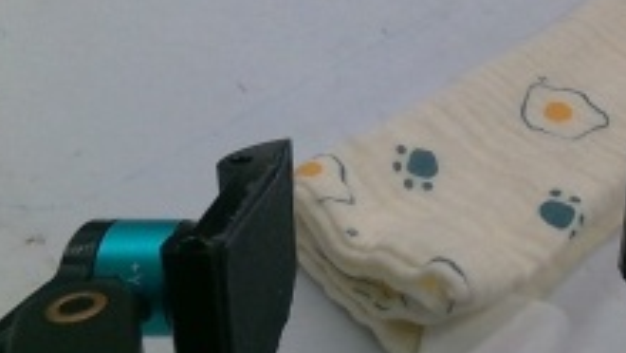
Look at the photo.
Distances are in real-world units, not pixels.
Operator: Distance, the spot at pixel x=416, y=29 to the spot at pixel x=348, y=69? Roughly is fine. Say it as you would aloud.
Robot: Four centimetres
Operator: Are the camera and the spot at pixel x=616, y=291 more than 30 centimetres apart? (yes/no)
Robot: No
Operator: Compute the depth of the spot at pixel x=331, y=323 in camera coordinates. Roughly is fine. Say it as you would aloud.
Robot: Eighteen centimetres
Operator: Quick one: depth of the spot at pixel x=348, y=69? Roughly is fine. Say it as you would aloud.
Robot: Twenty-four centimetres
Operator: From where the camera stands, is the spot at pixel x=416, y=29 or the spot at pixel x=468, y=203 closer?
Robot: The spot at pixel x=468, y=203
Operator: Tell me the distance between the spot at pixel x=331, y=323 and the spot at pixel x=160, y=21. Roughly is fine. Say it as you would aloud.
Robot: Fifteen centimetres
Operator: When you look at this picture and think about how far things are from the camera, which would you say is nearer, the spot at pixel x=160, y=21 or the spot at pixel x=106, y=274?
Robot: The spot at pixel x=106, y=274
